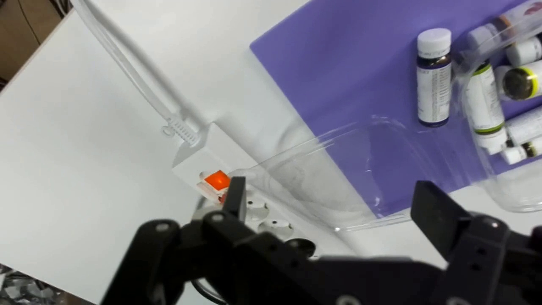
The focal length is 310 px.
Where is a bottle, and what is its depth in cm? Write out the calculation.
Position in the image: (433, 81)
Edge pixels: (434, 28), (434, 126)
Apparent span = 126 − 28 = 98 px
Actual span ≈ 8.6 cm
Depth = focal length × actual span / apparent span = 310 × 8.6 / 98 = 27.2 cm
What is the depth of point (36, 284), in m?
1.002
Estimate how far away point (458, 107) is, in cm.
28.5
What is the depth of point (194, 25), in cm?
24.3
